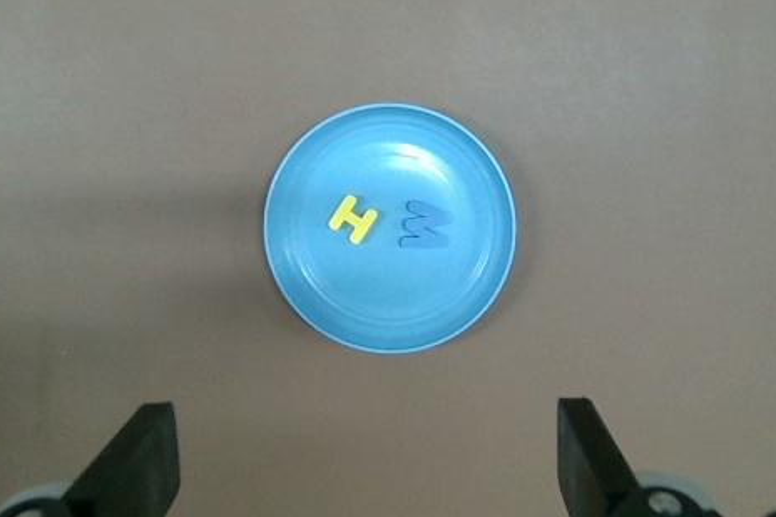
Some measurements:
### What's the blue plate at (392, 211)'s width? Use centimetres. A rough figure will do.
20cm

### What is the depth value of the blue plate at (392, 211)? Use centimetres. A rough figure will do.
52cm

